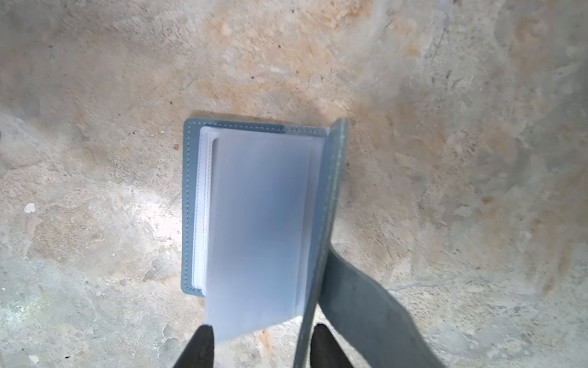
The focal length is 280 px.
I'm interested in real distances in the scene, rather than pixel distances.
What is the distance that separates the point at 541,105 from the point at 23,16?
0.300m

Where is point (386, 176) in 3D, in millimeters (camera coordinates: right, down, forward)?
(50, -4, 166)

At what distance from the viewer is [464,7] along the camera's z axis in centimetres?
15.3

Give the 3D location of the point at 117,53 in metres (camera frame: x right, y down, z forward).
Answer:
(-0.108, -0.074, 0.159)

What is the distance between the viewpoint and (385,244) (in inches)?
6.77

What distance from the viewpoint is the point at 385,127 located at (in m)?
0.162

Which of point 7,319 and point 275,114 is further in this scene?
point 7,319

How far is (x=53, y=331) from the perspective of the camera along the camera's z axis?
0.189 metres

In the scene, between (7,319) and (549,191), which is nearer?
(549,191)

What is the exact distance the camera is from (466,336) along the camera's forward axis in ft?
0.586

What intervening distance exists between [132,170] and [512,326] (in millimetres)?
239

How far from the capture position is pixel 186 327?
18.4 cm

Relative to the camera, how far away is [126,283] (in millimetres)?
181

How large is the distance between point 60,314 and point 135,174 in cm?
11.8

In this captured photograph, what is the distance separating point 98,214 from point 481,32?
24.2 centimetres

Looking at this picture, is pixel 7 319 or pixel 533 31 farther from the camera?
pixel 7 319

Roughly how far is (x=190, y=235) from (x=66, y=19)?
0.484 feet

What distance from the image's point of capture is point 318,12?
6.07 inches

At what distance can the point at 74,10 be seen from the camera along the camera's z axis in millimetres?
156

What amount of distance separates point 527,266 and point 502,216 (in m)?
0.029

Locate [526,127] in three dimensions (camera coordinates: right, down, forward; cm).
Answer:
(11.7, -2.7, 16.1)
